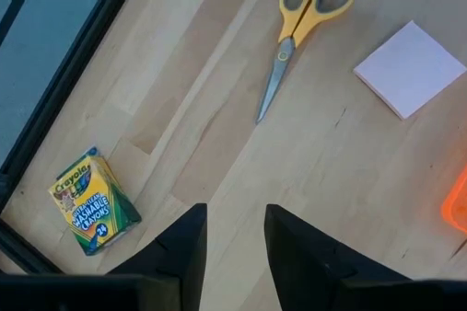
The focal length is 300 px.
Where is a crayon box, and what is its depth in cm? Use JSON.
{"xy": [93, 202], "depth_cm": 34.9}
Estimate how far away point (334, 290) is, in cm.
5.7
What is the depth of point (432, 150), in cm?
30.6
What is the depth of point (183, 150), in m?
0.36
